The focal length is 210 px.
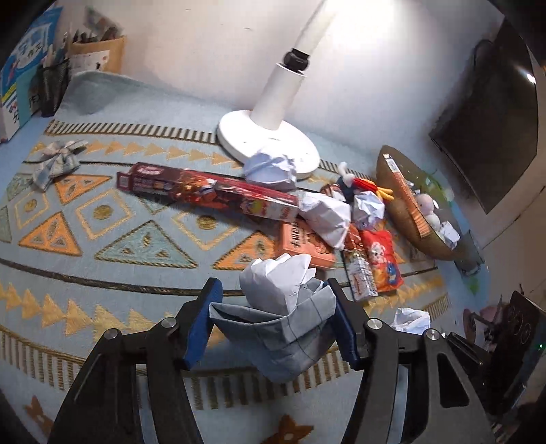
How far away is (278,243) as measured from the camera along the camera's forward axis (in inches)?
7.36

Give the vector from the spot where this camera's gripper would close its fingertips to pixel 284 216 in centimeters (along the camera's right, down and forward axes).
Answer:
(1.3, -4.5, 5.7)

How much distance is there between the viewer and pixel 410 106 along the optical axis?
0.348 meters

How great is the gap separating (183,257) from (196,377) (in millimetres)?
93

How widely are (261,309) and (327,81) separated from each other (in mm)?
391

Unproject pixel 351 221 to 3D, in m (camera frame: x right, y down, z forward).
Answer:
(0.100, -0.007, 0.244)

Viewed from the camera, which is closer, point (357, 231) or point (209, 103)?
point (357, 231)

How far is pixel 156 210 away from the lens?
167 mm

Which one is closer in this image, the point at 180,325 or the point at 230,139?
the point at 180,325

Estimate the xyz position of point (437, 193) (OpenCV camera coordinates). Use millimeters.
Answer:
(406, -84, 384)

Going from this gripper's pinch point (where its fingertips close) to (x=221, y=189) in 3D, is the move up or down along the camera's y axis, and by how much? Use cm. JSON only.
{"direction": "up", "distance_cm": 6.7}

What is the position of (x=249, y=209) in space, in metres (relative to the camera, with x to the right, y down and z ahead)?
(-0.018, -0.016, 0.181)

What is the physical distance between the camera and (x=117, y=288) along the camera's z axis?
11.8 centimetres

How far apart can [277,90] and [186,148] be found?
147 mm

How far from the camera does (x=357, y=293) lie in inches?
7.67

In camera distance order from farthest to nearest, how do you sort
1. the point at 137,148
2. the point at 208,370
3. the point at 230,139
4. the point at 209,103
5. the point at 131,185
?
the point at 209,103 > the point at 230,139 > the point at 137,148 > the point at 131,185 > the point at 208,370

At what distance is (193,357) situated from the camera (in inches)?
2.52

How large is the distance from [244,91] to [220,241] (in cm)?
28.5

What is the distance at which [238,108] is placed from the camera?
1.085 ft

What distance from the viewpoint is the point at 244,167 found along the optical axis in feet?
0.703

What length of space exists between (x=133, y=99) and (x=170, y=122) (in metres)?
0.091

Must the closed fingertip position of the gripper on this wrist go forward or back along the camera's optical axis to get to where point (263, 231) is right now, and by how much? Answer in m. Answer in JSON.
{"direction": "forward", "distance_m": 0.073}

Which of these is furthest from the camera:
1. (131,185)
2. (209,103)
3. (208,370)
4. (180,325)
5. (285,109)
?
(209,103)

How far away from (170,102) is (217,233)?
0.251 m

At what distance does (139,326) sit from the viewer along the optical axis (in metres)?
0.112

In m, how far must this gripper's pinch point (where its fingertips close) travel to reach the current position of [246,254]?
0.055

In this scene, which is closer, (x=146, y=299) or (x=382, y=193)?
(x=146, y=299)
